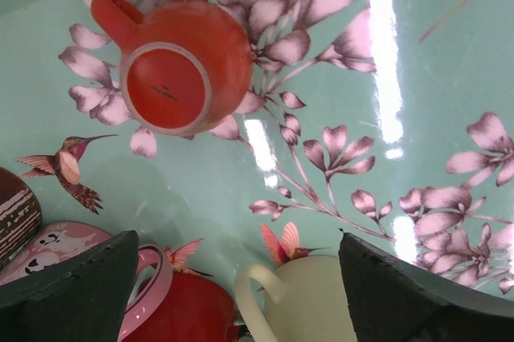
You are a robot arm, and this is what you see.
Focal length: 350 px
[request] As the picture shows it, must the red glazed ceramic mug at (184, 43) be moved right or left so that it lines up with the unmoving gripper?
[reply] right
[request] If the gripper travels 26 mm the way it's pointing, do its fingertips stop short of the point level with the red glazed ceramic mug at (184, 43)?
[reply] yep
